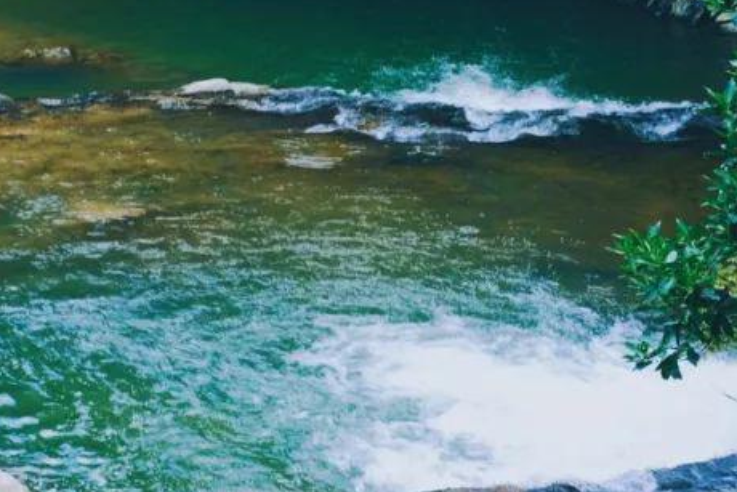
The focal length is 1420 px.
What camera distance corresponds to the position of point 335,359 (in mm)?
10933

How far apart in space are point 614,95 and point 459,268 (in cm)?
665

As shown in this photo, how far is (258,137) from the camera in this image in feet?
53.9

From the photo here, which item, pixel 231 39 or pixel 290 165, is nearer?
pixel 290 165

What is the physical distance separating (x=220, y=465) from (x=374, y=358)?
1.94m

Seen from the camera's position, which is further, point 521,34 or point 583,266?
point 521,34

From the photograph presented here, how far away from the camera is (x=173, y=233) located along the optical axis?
43.8ft

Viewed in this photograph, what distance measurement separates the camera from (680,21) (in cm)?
2284

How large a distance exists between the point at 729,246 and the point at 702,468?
317 centimetres

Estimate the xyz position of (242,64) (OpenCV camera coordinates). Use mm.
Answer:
(-1776, -2555, 20030)

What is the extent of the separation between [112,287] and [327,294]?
183cm

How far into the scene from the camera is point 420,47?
2133cm

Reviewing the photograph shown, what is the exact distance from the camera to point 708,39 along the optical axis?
2170 cm

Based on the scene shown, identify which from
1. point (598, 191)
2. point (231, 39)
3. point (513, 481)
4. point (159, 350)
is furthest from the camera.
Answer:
point (231, 39)

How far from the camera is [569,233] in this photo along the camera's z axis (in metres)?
13.5

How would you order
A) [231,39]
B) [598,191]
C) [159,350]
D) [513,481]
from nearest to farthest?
[513,481], [159,350], [598,191], [231,39]

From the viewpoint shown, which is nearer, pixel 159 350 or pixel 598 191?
pixel 159 350

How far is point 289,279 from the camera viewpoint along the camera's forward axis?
40.7 feet

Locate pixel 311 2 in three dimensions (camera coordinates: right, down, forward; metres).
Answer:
(-0.98, -4.18, 24.36)

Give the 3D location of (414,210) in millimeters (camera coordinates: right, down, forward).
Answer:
(455, -352, 14181)

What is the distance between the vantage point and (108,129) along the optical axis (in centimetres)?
1662

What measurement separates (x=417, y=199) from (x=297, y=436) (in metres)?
5.13

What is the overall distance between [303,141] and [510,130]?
247 cm
